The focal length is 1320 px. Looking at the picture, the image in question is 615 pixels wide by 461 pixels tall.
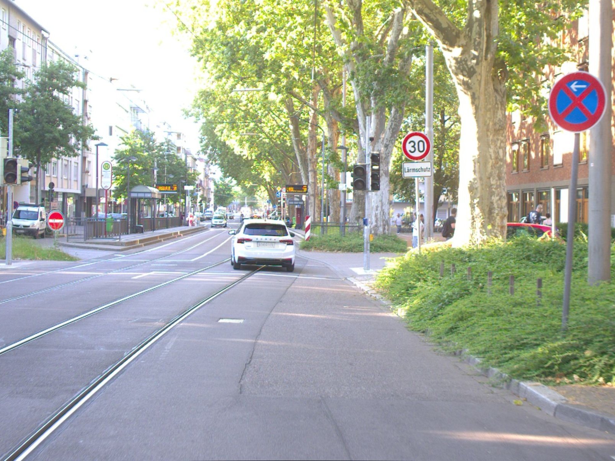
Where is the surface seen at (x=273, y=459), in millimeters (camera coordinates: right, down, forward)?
(-211, 1429, 8282)

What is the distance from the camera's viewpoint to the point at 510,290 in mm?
17519

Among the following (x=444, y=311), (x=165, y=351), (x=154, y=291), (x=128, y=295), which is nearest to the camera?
(x=165, y=351)

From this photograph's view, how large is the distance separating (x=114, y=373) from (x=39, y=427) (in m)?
3.39

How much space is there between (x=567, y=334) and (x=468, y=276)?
676 centimetres

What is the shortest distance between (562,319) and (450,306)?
5502 mm

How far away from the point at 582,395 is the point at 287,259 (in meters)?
24.9

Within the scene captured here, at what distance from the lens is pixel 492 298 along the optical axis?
17544 millimetres

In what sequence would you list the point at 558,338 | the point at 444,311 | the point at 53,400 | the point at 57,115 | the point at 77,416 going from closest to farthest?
the point at 77,416
the point at 53,400
the point at 558,338
the point at 444,311
the point at 57,115

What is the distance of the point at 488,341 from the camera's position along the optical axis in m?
14.7

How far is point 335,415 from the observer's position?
10.5 metres

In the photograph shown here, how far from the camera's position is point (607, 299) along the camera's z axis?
14.9m

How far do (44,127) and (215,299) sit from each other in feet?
176

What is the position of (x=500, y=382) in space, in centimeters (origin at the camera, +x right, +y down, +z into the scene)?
(187, 146, 1275)

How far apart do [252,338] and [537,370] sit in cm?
486

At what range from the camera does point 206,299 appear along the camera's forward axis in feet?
76.2

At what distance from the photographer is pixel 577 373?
12.0m

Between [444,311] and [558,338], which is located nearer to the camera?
[558,338]

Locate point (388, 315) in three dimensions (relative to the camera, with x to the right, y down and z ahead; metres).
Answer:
(1.31, 1.37, 21.29)

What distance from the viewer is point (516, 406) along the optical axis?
37.4ft

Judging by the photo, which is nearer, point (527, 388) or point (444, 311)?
point (527, 388)

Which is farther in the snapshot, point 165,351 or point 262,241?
point 262,241

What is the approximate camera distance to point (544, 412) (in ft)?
36.3
